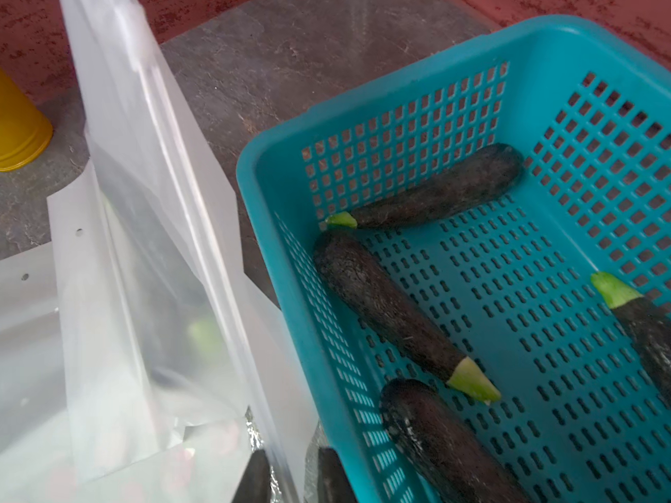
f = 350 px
Move the jaws to point at the teal basket at (x=652, y=193): how far each way in centimetres?
Answer:
right 22.8 cm, up 3.2 cm
How far away from the viewer does the teal basket at (x=652, y=193) sit in centimetres?
Answer:
approx. 22.2 cm
